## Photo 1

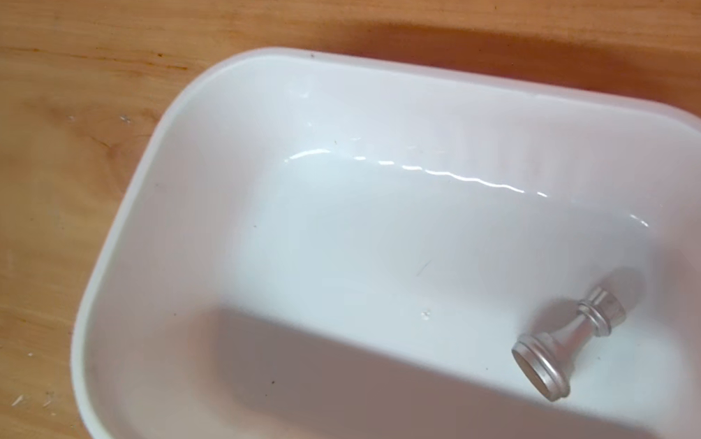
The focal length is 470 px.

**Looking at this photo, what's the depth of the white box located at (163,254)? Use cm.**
23.6cm

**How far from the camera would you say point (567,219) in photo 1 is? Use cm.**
21.0cm

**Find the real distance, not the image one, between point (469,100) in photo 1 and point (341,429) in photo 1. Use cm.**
15.1cm

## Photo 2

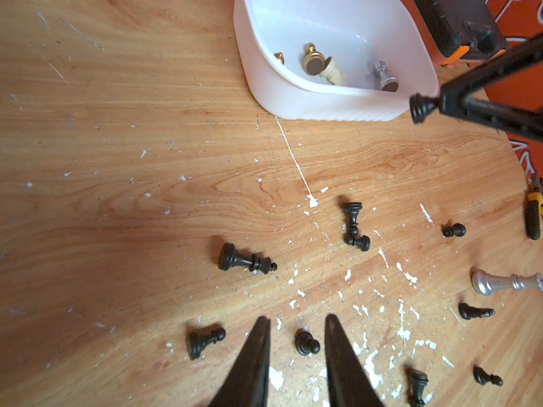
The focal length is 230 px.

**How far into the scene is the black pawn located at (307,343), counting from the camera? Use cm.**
17.7cm

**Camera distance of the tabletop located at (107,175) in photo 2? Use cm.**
17.7cm

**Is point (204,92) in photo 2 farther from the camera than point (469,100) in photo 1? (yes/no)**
yes

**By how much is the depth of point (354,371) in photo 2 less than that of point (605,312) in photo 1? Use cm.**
12.6cm

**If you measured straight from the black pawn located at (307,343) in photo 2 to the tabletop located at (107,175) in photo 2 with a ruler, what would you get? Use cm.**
18.8cm

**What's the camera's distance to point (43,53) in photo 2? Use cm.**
18.5cm

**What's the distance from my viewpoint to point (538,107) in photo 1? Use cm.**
17.4cm

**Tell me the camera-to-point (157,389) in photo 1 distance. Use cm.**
22.1cm

